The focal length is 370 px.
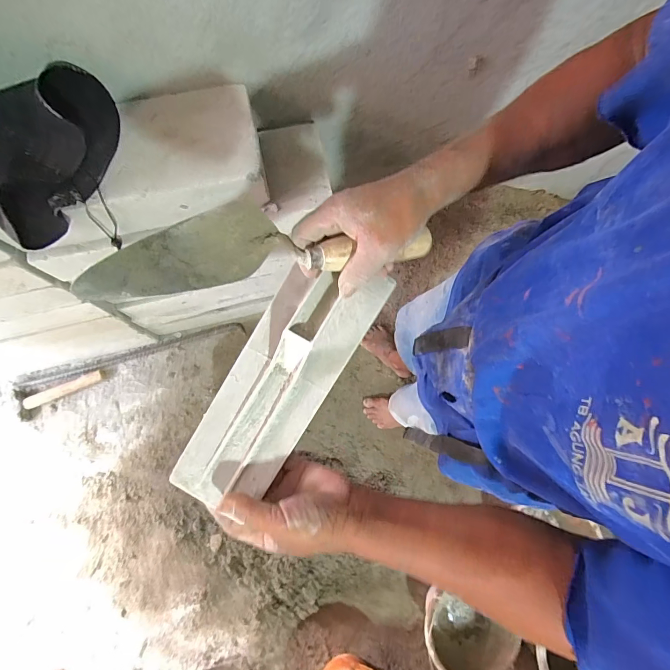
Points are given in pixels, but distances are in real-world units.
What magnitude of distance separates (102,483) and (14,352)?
52.1 centimetres

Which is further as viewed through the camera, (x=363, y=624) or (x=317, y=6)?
(x=363, y=624)

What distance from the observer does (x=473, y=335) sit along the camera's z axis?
14.35 inches

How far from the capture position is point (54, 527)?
3.737 ft

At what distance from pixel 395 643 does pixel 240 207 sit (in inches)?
51.28

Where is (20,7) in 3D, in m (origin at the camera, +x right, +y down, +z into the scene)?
(-0.425, -0.443, 0.504)

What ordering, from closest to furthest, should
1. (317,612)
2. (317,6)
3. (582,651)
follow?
1. (582,651)
2. (317,6)
3. (317,612)

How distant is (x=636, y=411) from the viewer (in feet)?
0.663

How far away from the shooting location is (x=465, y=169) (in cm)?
31.5

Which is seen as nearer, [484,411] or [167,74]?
[484,411]

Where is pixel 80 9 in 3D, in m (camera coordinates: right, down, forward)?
(-0.358, -0.459, 0.526)

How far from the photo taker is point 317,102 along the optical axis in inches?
30.50

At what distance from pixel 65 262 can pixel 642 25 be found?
0.876 m

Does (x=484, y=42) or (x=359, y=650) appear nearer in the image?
(x=484, y=42)

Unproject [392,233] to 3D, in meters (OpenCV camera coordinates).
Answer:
(0.049, -0.086, 0.318)

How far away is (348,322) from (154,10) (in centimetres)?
55.9

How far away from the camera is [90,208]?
0.625 meters

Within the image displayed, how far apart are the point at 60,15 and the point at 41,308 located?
1.944 feet

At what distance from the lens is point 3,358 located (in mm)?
1220

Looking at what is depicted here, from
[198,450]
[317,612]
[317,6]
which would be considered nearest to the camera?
[198,450]

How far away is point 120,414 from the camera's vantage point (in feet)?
3.991

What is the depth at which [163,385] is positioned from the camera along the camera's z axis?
1250mm

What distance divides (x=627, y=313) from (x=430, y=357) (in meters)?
0.295
